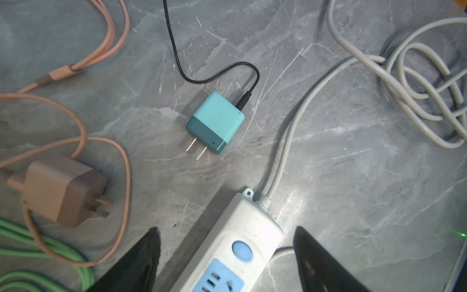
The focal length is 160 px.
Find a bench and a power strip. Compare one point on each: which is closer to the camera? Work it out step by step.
Bench: at (353, 177), depth: about 19.3 cm
Power strip: at (252, 219), depth: about 14.6 cm
Comparison: 14.6 < 19.3
Answer: power strip
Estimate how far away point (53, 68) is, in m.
0.17
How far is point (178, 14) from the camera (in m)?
0.19
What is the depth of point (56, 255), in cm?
14.5
